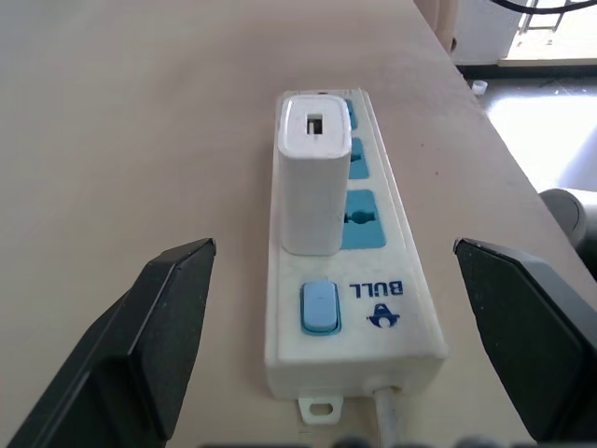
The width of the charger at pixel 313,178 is 0.021 metres.
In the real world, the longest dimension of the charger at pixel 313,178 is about 0.056 metres.
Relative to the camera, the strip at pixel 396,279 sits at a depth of 0.127 metres.
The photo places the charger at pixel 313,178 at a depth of 0.111 metres.
